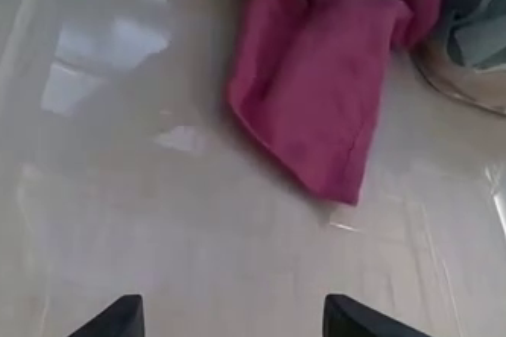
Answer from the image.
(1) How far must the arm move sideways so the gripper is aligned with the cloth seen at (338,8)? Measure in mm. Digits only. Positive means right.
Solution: +93
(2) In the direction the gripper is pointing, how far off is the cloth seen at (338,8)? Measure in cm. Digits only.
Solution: 28.5
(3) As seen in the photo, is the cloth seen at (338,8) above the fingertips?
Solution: yes
